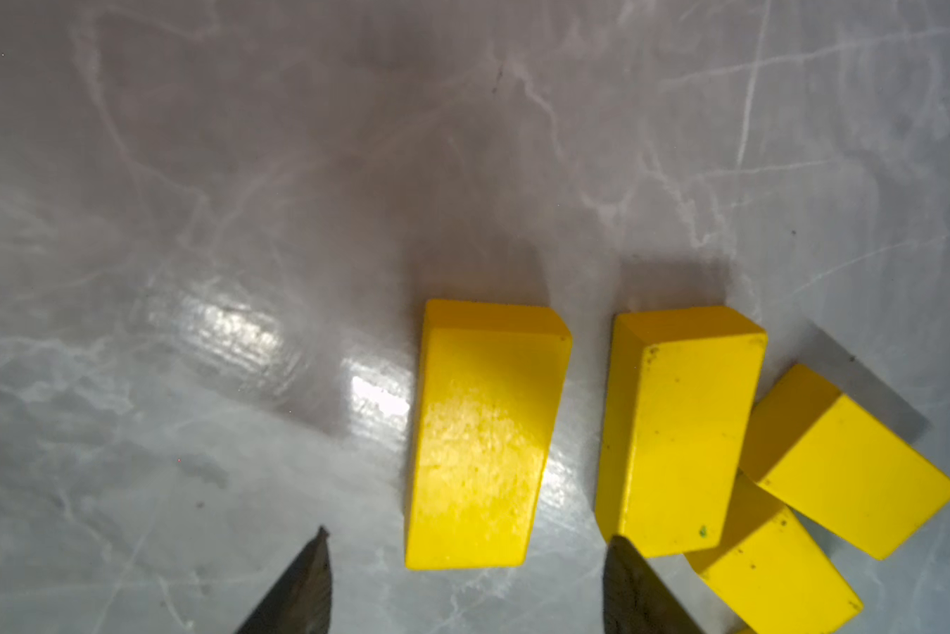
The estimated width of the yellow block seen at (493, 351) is 3 centimetres.
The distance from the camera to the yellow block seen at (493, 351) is 9 centimetres.
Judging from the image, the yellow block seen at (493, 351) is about 6 centimetres long.
